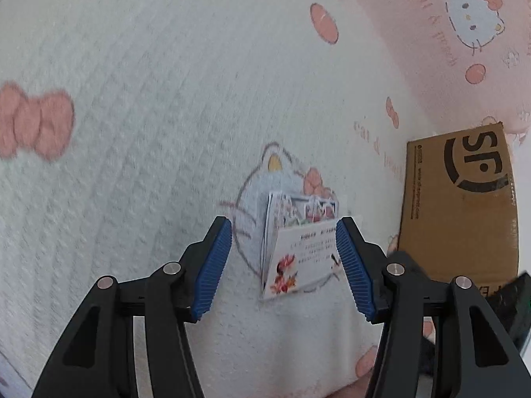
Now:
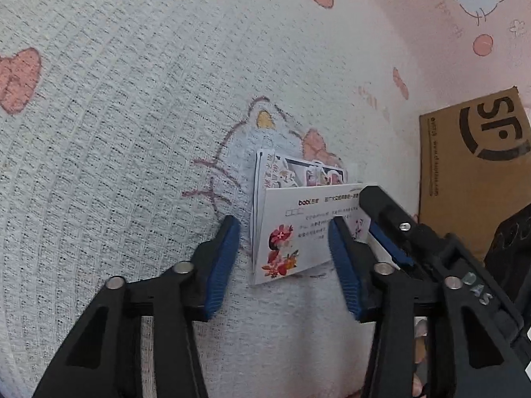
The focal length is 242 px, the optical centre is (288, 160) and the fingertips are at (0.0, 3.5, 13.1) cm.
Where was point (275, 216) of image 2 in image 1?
[283, 248]
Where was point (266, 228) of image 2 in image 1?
[275, 257]
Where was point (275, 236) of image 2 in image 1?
[281, 263]
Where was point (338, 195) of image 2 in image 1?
[331, 227]
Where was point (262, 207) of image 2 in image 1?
[271, 238]
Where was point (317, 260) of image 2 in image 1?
[311, 278]
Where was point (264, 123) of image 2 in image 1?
[274, 166]
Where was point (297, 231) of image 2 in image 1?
[298, 258]
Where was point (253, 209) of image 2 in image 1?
[264, 239]
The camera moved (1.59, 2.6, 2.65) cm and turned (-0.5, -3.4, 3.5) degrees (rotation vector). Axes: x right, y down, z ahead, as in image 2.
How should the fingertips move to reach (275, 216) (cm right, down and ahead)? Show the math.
Same point in image 1: (283, 248)
Lens distortion: too large to triangulate
Estimated depth ≈ 12.3 cm
Right of the camera = (x - centre x) × depth / focal length = (275 - 288) × 12.3 / 242 = -0.7 cm
Down from the camera = (y - centre y) × depth / focal length = (216 - 160) × 12.3 / 242 = 2.8 cm
From the fingertips = (right, down, depth) - fingertips = (-0.7, 2.8, 12.3) - (0.0, 3.5, 13.1) = (-0.7, -0.7, -0.8) cm
Between the fingers? yes
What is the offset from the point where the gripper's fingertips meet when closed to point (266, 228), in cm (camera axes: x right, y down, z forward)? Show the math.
Same point in image 1: (275, 257)
Lens distortion: small
Without the rotation = (275, 257) rotated by (0.5, 3.4, -3.5) degrees = (295, 255)
Shift in x = 295 - 266 = 29 px
Pixels from centre = 295 - 288 = 7 px
Depth = (focal length × move right - pixels from centre × move ahead) / shift = (242 × 1.59 - 7 × 2.65) / 29 = (384.78 - 18.55) / 29 = 366.23 / 29 = 12.6 cm
Right of the camera ≈ -1.1 cm
Down from the camera ≈ 3.7 cm
From the fingertips = (right, down, depth) - fingertips = (-1.1, 3.7, 12.6) - (0.0, 3.5, 13.1) = (-1.1, 0.2, -0.5) cm
Between the fingers? yes
